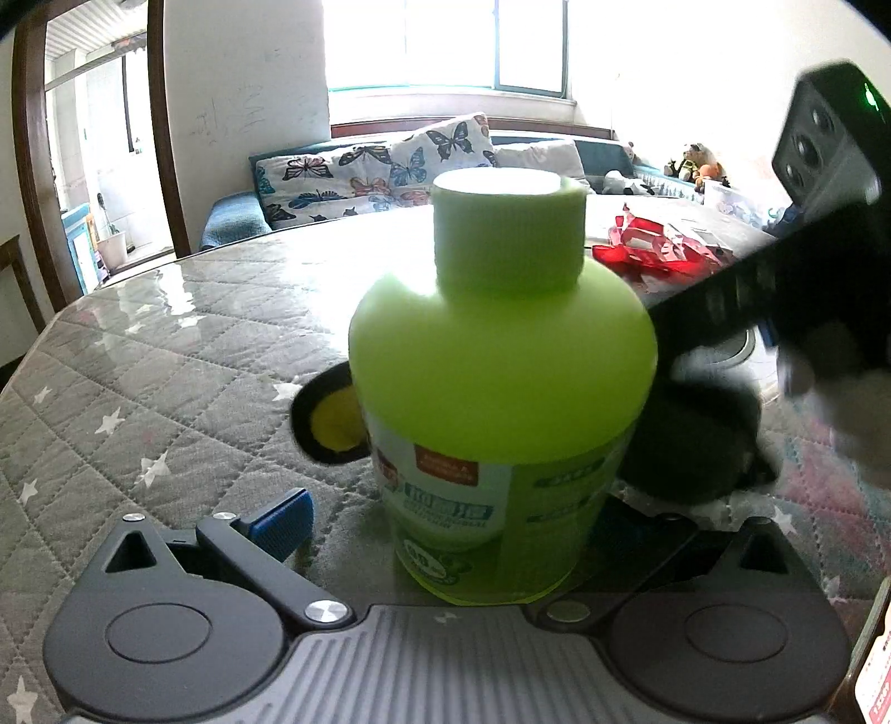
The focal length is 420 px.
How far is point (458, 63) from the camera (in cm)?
218.4
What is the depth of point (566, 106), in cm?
253.3
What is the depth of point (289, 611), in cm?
6.0
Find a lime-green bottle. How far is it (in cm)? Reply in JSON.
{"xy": [502, 378], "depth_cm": 7.4}
